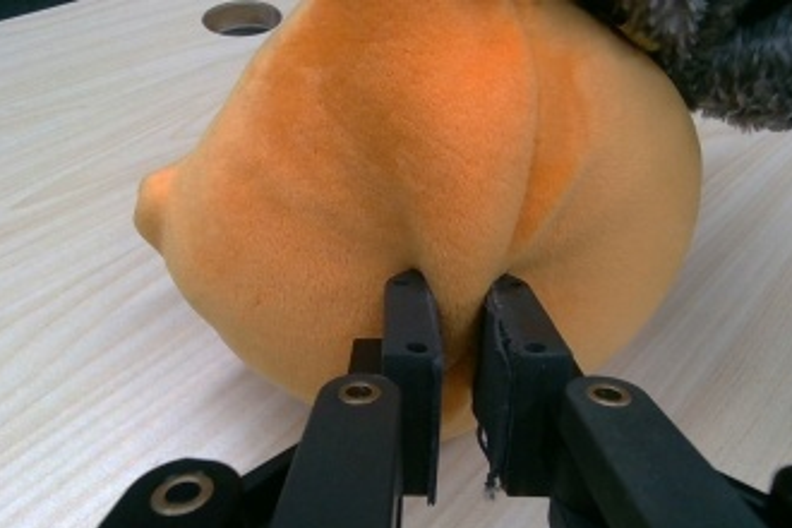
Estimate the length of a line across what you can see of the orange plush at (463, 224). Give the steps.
Actual size: about 10.2 cm
Opposite edges: (262, 48), (610, 354)
Size in the image = sqrt((610 - 262)^2 + (354 - 48)^2) = 463 px
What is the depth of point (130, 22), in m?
0.323
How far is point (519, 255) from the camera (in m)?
0.097
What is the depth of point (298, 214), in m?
0.098
